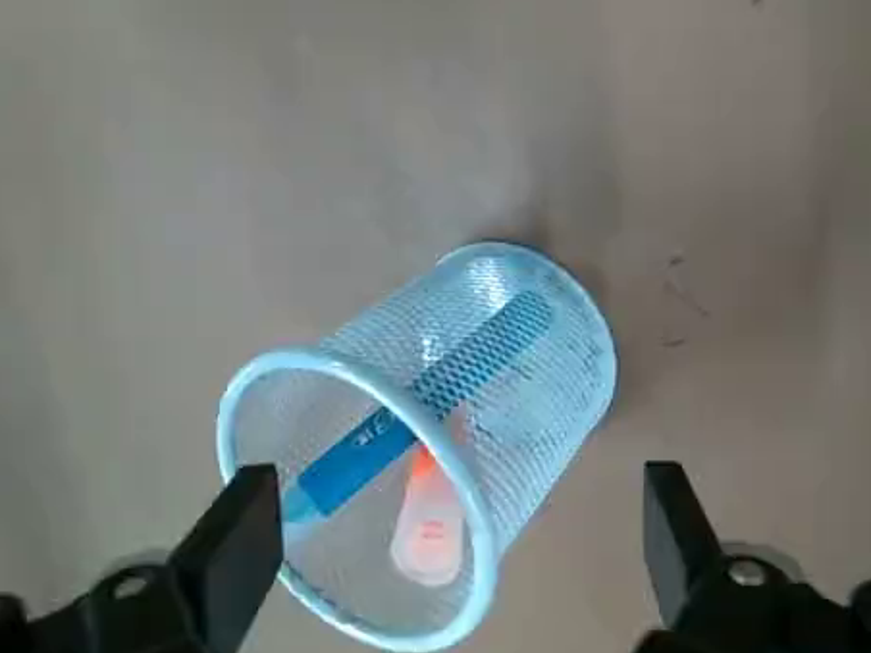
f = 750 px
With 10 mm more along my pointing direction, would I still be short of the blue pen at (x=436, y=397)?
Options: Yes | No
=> Yes
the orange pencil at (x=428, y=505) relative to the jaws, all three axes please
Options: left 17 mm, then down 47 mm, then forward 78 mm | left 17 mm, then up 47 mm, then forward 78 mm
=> left 17 mm, then down 47 mm, then forward 78 mm
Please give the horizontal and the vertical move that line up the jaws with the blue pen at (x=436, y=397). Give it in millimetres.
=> left 9 mm, then up 5 mm
